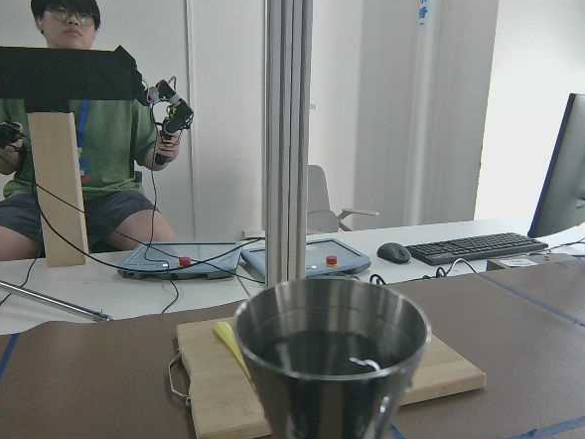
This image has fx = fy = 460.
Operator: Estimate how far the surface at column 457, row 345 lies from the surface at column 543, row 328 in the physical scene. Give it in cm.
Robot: 15.4 centimeters
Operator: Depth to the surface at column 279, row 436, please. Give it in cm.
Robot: 19.1 centimeters
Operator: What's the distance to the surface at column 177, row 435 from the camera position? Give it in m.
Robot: 0.450 meters
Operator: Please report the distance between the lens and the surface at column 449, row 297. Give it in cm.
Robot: 79.4 centimeters
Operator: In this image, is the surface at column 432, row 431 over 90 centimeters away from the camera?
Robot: No
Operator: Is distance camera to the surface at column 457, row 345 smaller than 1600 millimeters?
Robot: Yes
